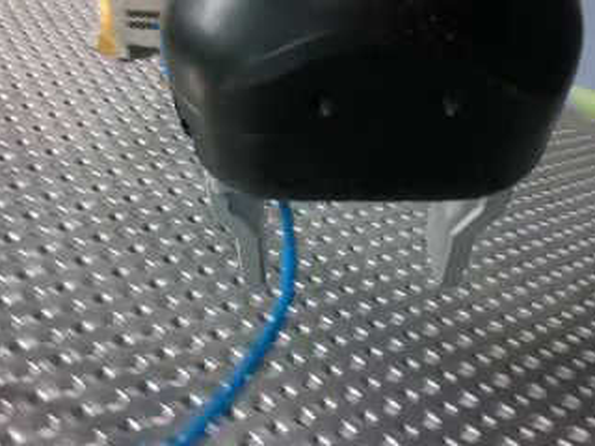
Q: Could you work out the distance between the spot at (283, 424) and the spot at (119, 144)?
(A) 13.6 centimetres (B) 39.9 centimetres (C) 23.3 centimetres (D) 7.9 centimetres
A: (C) 23.3 centimetres
Q: Is the spot at (54, 80) more than 30 centimetres from where the picture was taken?
(A) No (B) Yes
A: (B) Yes
Q: How far off is the spot at (283, 424) from whoever took this picture?
(A) 12.3 centimetres (B) 5.9 centimetres (C) 25.5 centimetres (D) 2.8 centimetres
A: (C) 25.5 centimetres
Q: What's the distance from my viewpoint to the spot at (157, 398)?
(A) 12.5 centimetres (B) 25.1 centimetres
A: (B) 25.1 centimetres
Q: Estimate the distance that separates the spot at (93, 99) and the spot at (283, 249).
(A) 20.0 centimetres (B) 11.4 centimetres
A: (A) 20.0 centimetres
Q: What distance is the spot at (93, 99) from the camera at?
(A) 92.2 centimetres (B) 42.8 centimetres (C) 19.8 centimetres
A: (B) 42.8 centimetres
Q: Looking at this photo, what's the depth of the spot at (283, 249)?
(A) 63.2 centimetres (B) 34.0 centimetres
A: (B) 34.0 centimetres
Q: Say the depth of the spot at (119, 144).
(A) 23.0 centimetres (B) 67.6 centimetres (C) 39.4 centimetres
A: (C) 39.4 centimetres
